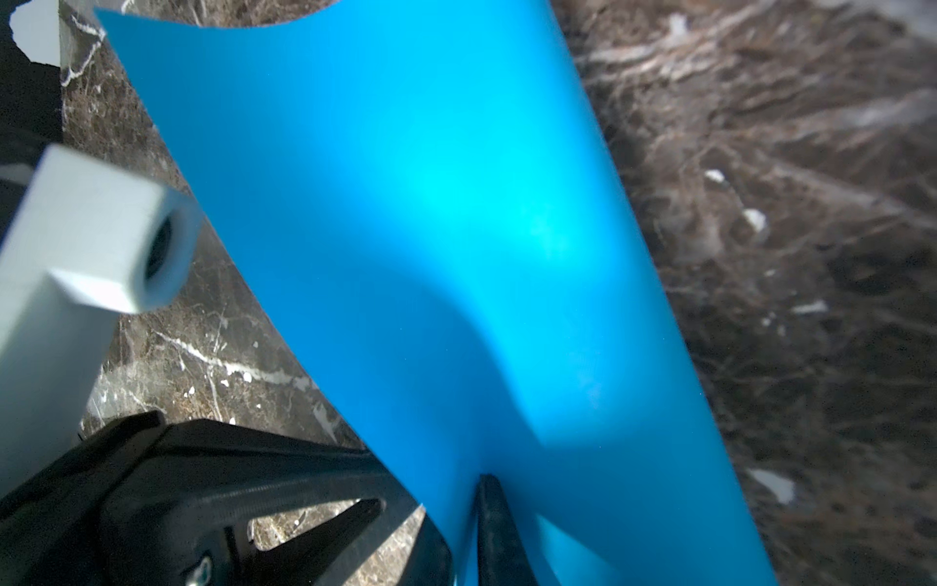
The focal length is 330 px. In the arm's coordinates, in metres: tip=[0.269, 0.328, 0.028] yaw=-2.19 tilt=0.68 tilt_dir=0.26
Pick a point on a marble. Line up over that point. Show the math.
Marble: at (766, 108)
Where the gripper would land: (491, 461)
Gap right in the image ≈ 0.065 m
Gap up in the image ≈ 0.090 m
Image right, in the arm's axes = (cos(yaw), sin(yaw)) = (cos(-2.19), sin(-2.19)) = (-0.580, -0.814)
Image up, in the arm's axes = (-sin(yaw), cos(yaw)) = (0.814, -0.580)
Move = gap right × image right + gap up × image up = 0.065 × (-0.580, -0.814) + 0.090 × (0.814, -0.580) = (0.036, -0.105) m
Goal = tip + move = (0.269, 0.328) + (0.036, -0.105) = (0.305, 0.223) m
Distance to move = √(0.036² + (-0.105)²) = 0.111 m
Already lined up (within 0.02 m)? 0.111 ≥ 0.02, so no
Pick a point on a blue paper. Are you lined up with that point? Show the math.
Blue paper: at (385, 141)
Where the gripper would land: (491, 461)
Gap right in the image ≈ -0.016 m
Gap up in the image ≈ 0.089 m
Image right, in the arm's axes = (cos(yaw), sin(yaw)) = (cos(-2.19), sin(-2.19)) = (-0.580, -0.814)
Image up, in the arm's axes = (-sin(yaw), cos(yaw)) = (0.814, -0.580)
Move = gap right × image right + gap up × image up = -0.016 × (-0.580, -0.814) + 0.089 × (0.814, -0.580) = (0.082, -0.039) m
Goal = tip + move = (0.269, 0.328) + (0.082, -0.039) = (0.351, 0.289) m
Distance to move = √(0.082² + (-0.039)²) = 0.091 m
Lined up (within 0.02 m)? 0.091 ≥ 0.02, so no
